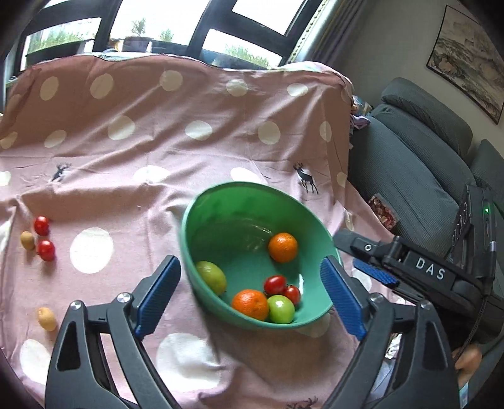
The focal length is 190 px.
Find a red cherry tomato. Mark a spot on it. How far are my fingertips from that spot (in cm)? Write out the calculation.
Where the fingertips would meet: at (252, 256), depth ≈ 13.1 cm
Red cherry tomato: at (275, 284), depth ≈ 23.4 cm
Ahead = object depth − fingertip depth = 23.4 − 13.1 = 10.3 cm
Right of the fingertips ≈ 3.0 cm
Down from the fingertips ≈ 6.7 cm
Total distance = √(ahead² + right² + down²) = √(10.3² + 3.0² + 6.7²) = 12.6 cm
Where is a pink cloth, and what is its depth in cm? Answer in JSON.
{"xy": [137, 135], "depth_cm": 35.3}
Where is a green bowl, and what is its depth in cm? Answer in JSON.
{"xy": [230, 223], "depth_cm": 29.7}
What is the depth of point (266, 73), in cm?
52.7
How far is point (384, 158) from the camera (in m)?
0.603
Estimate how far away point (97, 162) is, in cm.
25.8
